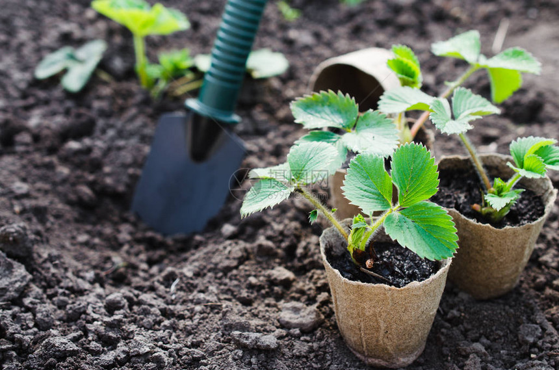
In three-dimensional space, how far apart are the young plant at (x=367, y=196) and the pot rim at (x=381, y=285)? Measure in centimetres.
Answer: 5.1 centimetres
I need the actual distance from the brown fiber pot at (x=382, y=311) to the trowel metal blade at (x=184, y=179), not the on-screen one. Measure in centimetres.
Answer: 26.3 centimetres
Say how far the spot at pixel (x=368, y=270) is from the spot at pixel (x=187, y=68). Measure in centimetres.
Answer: 34.8 centimetres
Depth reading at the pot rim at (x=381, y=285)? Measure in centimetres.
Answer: 41.2 centimetres
